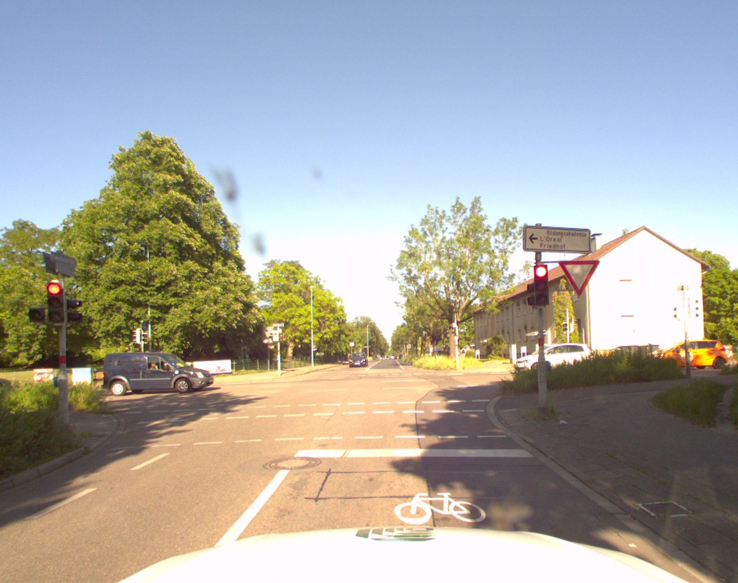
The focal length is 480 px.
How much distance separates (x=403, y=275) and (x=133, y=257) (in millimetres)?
19682

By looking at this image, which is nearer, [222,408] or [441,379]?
[222,408]

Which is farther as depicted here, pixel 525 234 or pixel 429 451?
pixel 525 234

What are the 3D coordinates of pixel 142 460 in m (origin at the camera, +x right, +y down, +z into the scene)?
(-3.40, 2.53, 7.10)

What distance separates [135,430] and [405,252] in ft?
102

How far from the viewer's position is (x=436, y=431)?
27.7ft

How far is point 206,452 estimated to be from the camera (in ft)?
23.7

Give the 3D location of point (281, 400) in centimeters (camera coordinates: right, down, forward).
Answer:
(-273, 340, 1481)

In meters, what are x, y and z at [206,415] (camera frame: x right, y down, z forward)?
(-4.08, 3.10, 11.92)

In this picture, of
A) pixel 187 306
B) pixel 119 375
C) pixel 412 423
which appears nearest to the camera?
pixel 412 423

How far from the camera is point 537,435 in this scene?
7.65 m

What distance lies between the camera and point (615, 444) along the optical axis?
6.57 m

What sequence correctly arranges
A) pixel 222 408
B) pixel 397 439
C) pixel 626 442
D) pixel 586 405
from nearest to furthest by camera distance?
pixel 626 442
pixel 397 439
pixel 586 405
pixel 222 408

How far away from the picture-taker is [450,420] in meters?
9.60

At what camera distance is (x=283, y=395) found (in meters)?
16.5

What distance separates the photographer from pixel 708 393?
9.38m

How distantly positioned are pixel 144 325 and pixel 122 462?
968 inches

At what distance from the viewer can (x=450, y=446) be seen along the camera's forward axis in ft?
23.3

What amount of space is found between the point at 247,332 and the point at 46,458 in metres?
27.2

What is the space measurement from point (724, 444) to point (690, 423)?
1.57m

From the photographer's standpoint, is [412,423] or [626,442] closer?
[626,442]

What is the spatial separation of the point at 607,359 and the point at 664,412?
609 cm

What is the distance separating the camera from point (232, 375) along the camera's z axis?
3243cm
